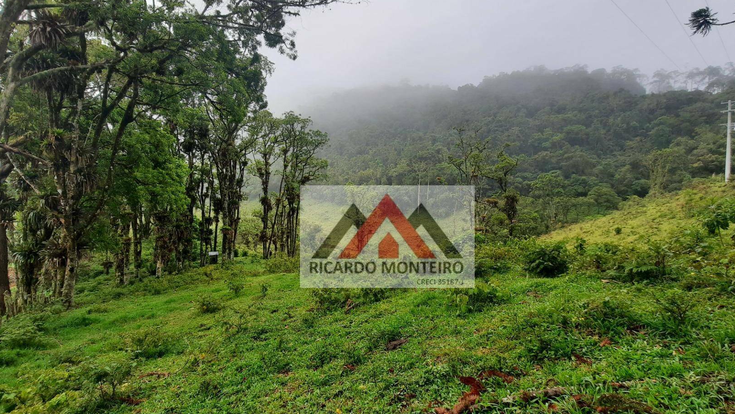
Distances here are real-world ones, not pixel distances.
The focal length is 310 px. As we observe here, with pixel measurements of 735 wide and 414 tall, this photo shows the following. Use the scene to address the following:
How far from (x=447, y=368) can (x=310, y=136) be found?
22.5 meters

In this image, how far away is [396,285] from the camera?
8033 millimetres

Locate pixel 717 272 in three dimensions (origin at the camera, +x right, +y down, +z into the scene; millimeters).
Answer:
(4928, 929, 4456)

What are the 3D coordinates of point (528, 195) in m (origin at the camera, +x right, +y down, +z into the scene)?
(23.69, -1.64, 46.40)

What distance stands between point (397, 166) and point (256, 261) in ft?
122

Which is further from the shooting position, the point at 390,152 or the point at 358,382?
the point at 390,152

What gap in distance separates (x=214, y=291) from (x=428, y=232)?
9.29 meters

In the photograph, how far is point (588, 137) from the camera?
70.1 meters

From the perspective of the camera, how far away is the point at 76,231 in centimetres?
1171

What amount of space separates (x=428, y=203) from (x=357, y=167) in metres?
26.8

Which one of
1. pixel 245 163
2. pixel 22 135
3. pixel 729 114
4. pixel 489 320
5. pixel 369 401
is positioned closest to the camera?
pixel 369 401

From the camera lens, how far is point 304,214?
3044cm

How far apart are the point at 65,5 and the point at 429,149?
190 feet

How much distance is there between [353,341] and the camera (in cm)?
512

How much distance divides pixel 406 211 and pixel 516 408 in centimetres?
2564

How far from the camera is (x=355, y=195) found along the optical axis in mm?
26773

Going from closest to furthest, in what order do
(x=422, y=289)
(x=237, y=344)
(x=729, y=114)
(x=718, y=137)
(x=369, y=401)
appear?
(x=369, y=401) < (x=237, y=344) < (x=422, y=289) < (x=729, y=114) < (x=718, y=137)

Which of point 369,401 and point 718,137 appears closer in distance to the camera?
point 369,401

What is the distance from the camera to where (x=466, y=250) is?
9700mm

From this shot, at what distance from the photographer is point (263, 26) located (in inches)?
508

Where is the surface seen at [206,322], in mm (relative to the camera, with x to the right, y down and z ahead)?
(-4202, 3025, 8006)

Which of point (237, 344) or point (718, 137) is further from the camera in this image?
point (718, 137)

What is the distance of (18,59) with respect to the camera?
9.91 meters
